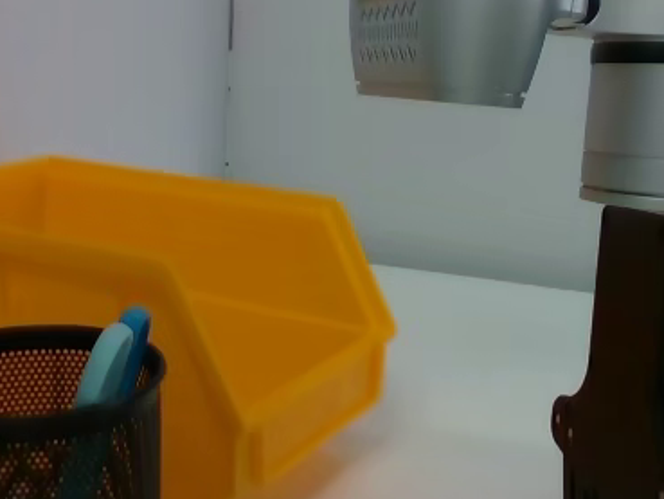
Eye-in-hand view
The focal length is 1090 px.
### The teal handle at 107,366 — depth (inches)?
about 13.1 in

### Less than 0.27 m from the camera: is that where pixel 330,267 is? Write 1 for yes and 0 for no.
0

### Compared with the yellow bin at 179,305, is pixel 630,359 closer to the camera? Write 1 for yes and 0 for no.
1

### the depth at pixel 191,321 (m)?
about 0.411 m

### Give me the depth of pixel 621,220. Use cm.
about 32.0 cm

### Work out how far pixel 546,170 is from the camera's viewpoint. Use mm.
about 831 mm

